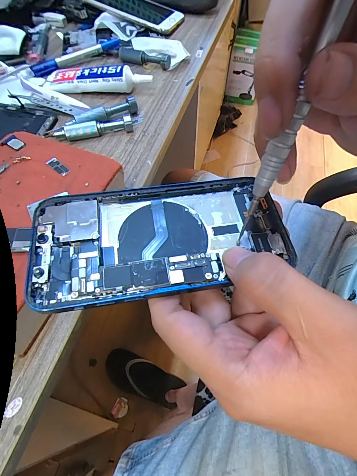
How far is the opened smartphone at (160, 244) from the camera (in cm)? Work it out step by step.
Edge pixels: (26, 271), (289, 234)
Actual size across the line of sight: about 15.6 cm
Apparent size = sqrt((289 - 26)^2 + (271 - 234)^2) = 266 px
Focal length: about 260 px
Distance = focal length * actual size / apparent size = 260 * 15.6 / 266 = 15.2 cm
